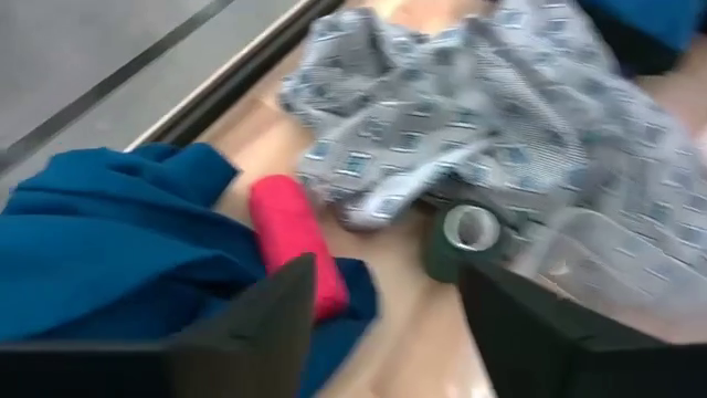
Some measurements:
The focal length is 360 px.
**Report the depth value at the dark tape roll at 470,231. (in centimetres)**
approximately 23.3 cm

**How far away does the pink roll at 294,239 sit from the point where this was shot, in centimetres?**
approximately 23.5 cm

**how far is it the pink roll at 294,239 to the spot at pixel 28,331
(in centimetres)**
approximately 13.5 cm

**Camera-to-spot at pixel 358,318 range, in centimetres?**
approximately 24.3 cm

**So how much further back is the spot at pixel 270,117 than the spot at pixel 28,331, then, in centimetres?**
approximately 17.9 cm

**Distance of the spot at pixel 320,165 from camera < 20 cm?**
no

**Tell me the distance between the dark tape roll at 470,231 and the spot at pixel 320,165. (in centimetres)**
approximately 11.9 cm

